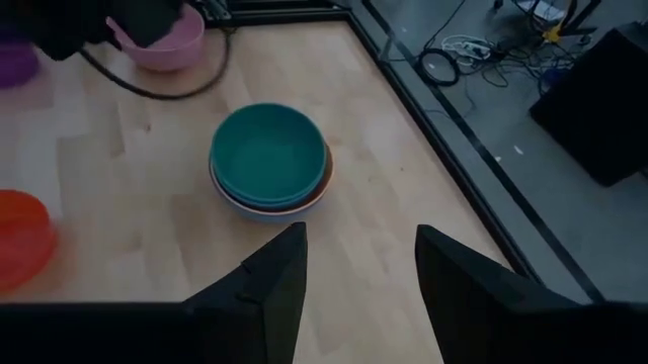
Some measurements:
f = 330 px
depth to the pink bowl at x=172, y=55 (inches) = 21.2
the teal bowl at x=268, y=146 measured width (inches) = 5.9
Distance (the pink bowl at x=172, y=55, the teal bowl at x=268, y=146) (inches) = 9.3
